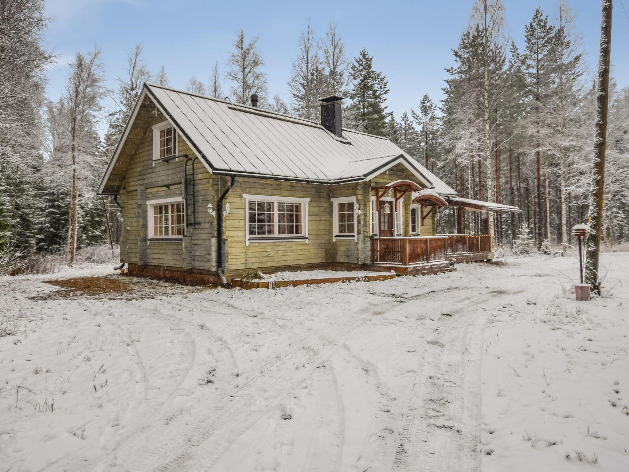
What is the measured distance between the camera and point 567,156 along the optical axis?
86.8 ft

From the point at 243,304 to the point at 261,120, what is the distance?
937 centimetres

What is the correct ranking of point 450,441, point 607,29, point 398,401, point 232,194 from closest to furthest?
1. point 450,441
2. point 398,401
3. point 607,29
4. point 232,194

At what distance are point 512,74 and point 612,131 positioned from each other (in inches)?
361

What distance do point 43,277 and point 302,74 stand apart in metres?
19.3

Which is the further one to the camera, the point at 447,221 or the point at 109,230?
the point at 447,221

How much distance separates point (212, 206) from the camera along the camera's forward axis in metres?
11.5

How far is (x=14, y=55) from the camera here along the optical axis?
13.1 meters

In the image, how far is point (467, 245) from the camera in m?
18.2

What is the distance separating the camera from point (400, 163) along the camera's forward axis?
14.8m

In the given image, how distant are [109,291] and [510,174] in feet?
100

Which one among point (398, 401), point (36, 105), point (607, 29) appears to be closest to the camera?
point (398, 401)

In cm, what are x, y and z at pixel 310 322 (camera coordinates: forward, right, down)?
(701, -6, 156)

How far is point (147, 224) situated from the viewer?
14.7m

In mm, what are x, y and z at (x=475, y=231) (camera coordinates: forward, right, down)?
(37719, 15746, -434)

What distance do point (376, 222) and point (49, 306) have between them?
33.2 feet

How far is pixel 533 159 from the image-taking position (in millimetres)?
32688

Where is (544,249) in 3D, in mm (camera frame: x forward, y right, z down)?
(22703, 13499, 821)

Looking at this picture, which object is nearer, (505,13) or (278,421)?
(278,421)

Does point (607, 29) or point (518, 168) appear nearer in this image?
point (607, 29)

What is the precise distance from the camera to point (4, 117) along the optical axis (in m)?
12.7

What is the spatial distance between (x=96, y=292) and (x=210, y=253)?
330 centimetres

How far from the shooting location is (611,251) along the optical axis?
22.3 meters
